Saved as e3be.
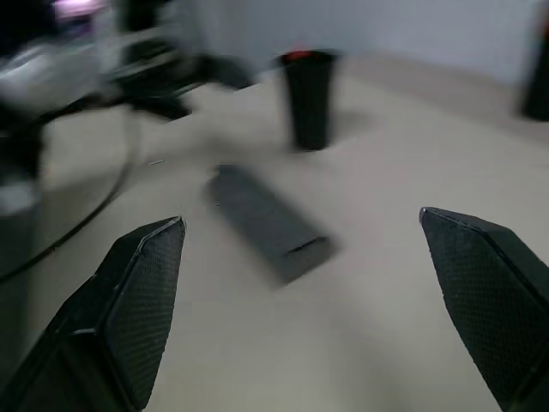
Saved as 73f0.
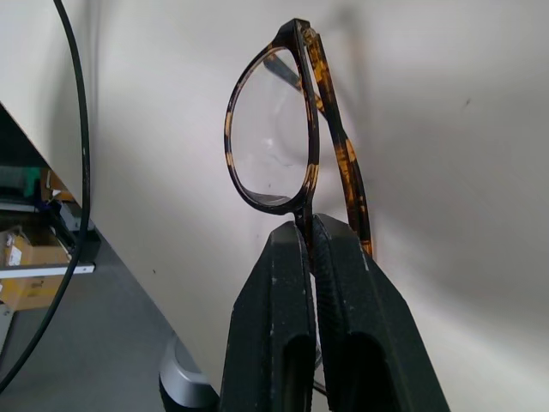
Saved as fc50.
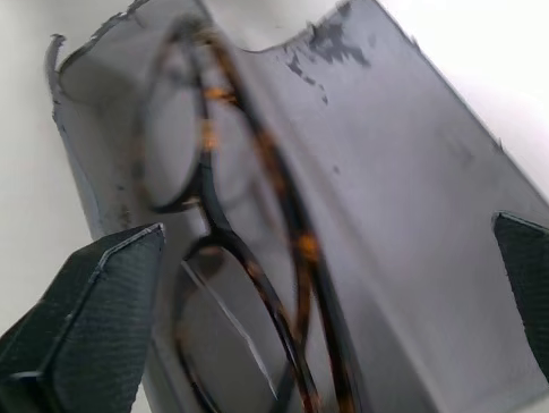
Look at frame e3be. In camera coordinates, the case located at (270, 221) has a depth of 32.0 cm.
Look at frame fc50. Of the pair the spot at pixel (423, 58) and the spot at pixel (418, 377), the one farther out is the spot at pixel (423, 58).
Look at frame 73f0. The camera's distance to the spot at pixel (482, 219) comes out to 10.4 cm.
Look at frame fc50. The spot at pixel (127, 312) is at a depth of 7.8 cm.
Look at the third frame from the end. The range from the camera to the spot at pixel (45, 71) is 31.5 cm.
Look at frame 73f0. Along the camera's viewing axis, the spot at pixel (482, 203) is 10.4 cm out.
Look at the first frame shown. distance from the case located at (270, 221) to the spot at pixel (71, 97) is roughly 22.9 cm
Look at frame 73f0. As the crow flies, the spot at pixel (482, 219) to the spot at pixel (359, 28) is 8.3 cm.
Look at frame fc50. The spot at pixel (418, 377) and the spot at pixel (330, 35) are 14.0 cm apart.
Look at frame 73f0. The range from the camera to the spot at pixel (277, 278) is 6.9 cm.
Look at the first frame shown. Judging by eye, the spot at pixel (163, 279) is 8.0 cm from the camera.
